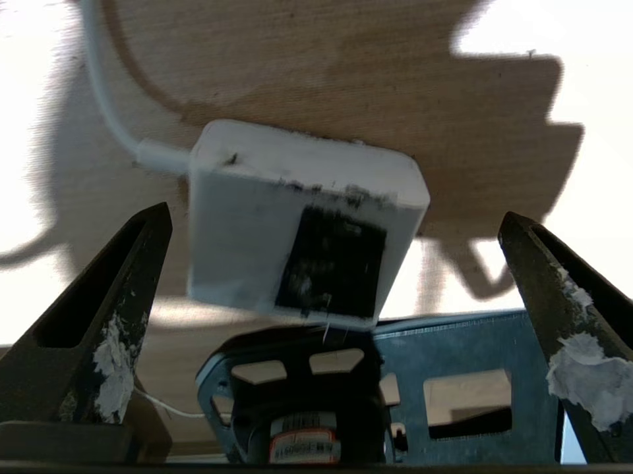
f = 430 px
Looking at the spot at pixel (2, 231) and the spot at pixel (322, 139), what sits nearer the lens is the spot at pixel (322, 139).
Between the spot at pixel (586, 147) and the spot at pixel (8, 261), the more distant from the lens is the spot at pixel (8, 261).
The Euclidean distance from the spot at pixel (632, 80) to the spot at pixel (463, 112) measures 1.8 inches.
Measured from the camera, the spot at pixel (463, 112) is 5.2 inches away.
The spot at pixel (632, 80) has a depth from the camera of 4.9 inches.
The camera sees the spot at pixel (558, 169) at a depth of 5.5 inches.
